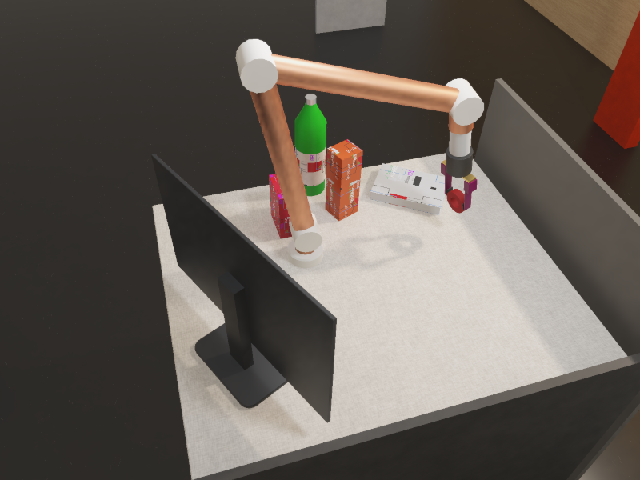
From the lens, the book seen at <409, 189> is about 1.7 meters away.
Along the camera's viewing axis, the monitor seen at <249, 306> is 1.1 meters out.
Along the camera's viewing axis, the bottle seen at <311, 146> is 1.6 meters out.
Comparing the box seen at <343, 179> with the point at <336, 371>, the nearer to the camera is the point at <336, 371>.
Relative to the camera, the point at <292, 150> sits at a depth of 1.3 meters.
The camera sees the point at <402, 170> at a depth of 1.7 meters.
